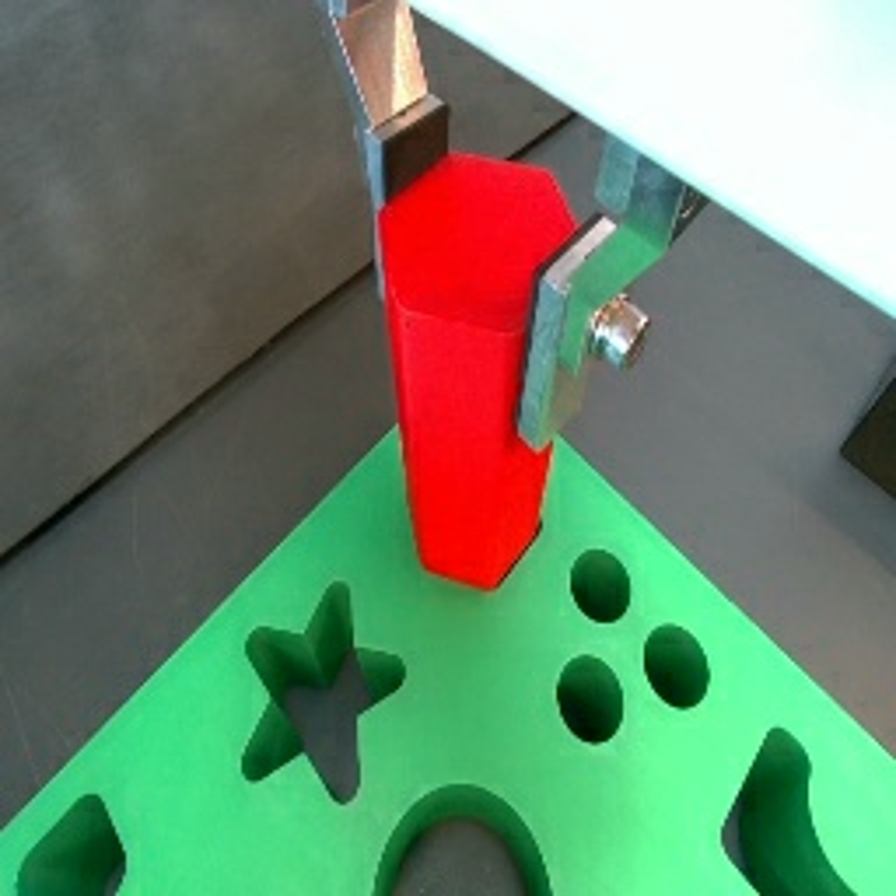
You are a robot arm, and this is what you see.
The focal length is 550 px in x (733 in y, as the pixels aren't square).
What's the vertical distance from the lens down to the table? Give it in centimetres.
23.2 cm

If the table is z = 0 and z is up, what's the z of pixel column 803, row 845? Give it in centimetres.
3.7 cm

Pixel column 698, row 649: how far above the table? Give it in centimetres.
4.6 cm

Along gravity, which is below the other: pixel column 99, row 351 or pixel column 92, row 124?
pixel column 99, row 351

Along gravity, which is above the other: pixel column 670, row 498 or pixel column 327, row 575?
pixel column 327, row 575

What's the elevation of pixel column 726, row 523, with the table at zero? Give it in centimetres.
0.0 cm

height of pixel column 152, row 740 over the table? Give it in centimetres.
4.8 cm

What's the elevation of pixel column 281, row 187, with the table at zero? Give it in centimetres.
4.6 cm

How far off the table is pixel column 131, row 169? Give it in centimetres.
7.6 cm

